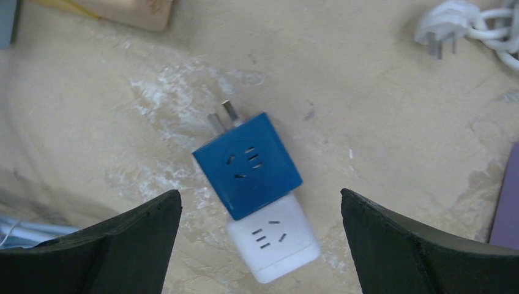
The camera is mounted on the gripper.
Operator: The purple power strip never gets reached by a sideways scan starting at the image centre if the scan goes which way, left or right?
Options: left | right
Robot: left
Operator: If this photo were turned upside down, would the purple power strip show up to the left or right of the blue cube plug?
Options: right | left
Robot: left
